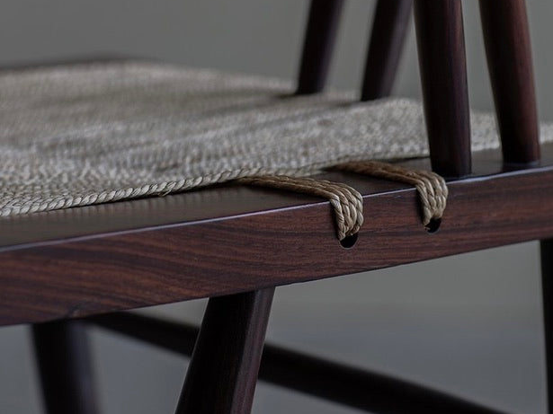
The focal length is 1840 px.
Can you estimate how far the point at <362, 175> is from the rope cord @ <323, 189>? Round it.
6 centimetres
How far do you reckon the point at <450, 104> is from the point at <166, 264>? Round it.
19 centimetres
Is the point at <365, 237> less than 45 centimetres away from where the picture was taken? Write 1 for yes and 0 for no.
0
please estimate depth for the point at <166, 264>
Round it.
85 centimetres
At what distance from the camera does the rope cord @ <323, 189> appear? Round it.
91 centimetres
